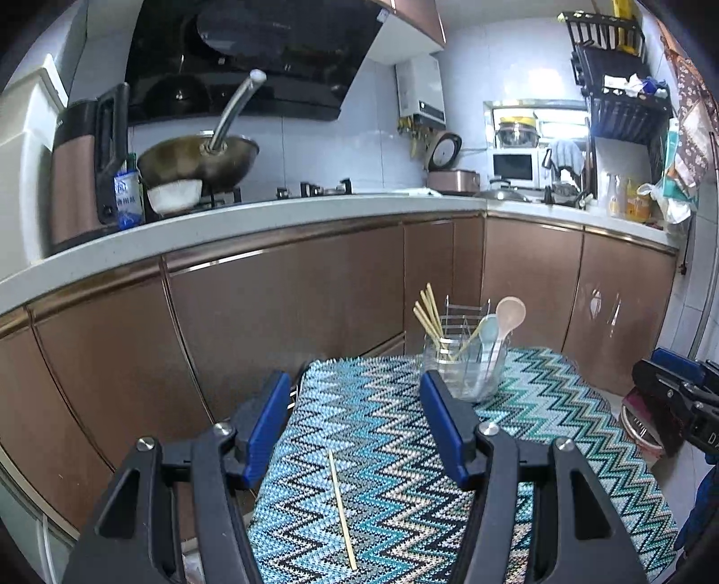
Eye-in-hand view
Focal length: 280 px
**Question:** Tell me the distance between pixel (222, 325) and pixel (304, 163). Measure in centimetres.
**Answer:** It comes to 88.4cm.

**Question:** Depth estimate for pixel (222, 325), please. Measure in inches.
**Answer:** Close to 16.7in.

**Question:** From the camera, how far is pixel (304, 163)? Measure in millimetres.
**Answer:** About 1049mm.

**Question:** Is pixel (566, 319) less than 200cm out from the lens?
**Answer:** Yes

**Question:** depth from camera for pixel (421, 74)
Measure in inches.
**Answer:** 46.4in from the camera.

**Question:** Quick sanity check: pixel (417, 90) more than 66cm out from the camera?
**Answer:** Yes

